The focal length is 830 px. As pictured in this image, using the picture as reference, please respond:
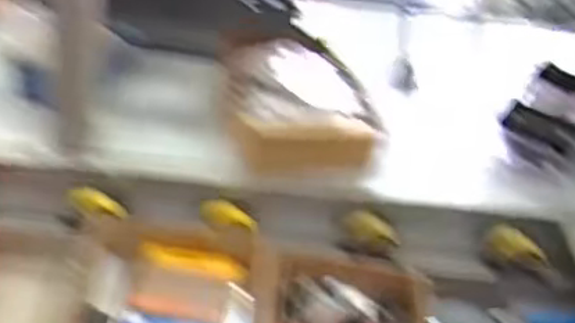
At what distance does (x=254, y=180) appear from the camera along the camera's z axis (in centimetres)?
82.9

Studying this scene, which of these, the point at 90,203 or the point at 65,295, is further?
the point at 90,203

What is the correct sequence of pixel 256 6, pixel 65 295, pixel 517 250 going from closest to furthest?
pixel 65 295 < pixel 517 250 < pixel 256 6

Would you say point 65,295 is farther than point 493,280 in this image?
No

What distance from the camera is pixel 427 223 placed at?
856 millimetres

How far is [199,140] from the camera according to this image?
0.968 m

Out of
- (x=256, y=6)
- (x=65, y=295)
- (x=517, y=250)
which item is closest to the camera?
(x=65, y=295)

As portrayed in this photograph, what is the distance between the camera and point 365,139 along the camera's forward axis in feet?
2.676

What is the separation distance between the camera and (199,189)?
82.2 cm

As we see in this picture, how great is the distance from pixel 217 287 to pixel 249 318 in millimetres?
44

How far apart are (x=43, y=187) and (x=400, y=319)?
14.00 inches

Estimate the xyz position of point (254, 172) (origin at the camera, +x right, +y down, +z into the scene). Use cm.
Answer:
(-3.3, 1.1, 82.7)

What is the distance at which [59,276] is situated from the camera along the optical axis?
728 mm

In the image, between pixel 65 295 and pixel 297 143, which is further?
pixel 297 143

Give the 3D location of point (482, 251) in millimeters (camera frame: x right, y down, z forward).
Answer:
(192, 89, 821)

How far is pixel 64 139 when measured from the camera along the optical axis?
810mm

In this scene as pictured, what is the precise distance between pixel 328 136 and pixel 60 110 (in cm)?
26.1

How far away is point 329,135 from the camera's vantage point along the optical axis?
81.4 centimetres

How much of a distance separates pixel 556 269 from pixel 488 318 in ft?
0.254

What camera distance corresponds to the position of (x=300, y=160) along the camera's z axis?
0.821m

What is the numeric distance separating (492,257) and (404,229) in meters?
0.095

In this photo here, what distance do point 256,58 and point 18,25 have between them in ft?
0.837

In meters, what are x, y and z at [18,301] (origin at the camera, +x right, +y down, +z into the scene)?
(-0.234, 0.122, 0.708)
